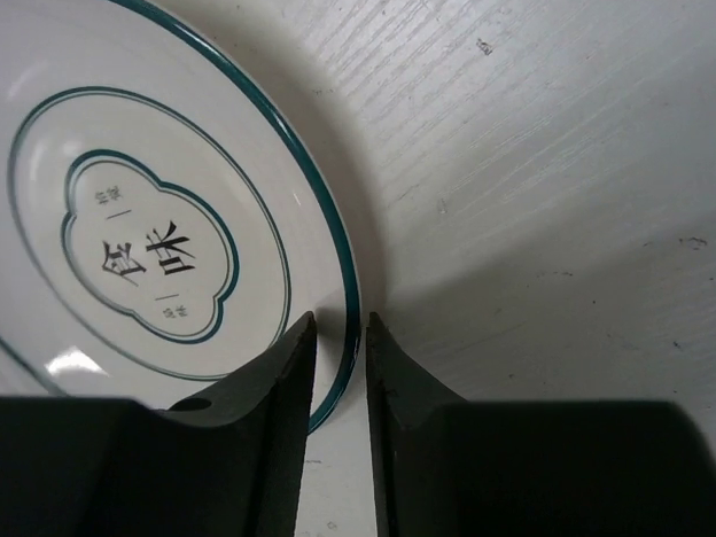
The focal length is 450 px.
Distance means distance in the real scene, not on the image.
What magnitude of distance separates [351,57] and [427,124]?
2.6 cm

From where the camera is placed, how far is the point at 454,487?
0.036 metres

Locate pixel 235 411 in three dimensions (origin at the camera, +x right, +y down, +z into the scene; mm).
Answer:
(-20, 23, 72)

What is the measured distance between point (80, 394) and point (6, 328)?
0.055m

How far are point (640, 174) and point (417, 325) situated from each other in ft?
0.238

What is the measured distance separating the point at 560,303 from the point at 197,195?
117mm

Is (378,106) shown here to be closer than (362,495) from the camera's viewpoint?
Yes

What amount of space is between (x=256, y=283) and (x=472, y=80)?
95 mm

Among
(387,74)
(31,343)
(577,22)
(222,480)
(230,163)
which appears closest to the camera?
(222,480)

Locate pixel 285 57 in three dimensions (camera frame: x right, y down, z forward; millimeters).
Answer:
(-20, -58, 123)

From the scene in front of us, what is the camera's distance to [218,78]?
0.423ft

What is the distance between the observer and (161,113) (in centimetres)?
14.1

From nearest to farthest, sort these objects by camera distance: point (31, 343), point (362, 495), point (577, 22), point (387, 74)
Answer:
1. point (577, 22)
2. point (387, 74)
3. point (362, 495)
4. point (31, 343)

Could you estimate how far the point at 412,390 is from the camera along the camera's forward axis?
0.277 feet

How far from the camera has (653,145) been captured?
96 millimetres

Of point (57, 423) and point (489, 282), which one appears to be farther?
point (489, 282)

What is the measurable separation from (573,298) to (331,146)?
0.256 ft

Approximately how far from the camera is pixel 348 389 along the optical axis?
6.57 inches

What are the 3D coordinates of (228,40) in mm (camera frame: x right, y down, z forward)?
(-37, -65, 128)

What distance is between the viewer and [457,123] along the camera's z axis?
0.111 metres

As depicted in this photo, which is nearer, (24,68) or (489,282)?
(489,282)

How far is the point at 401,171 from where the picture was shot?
12.3 centimetres

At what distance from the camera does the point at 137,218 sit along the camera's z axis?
166mm
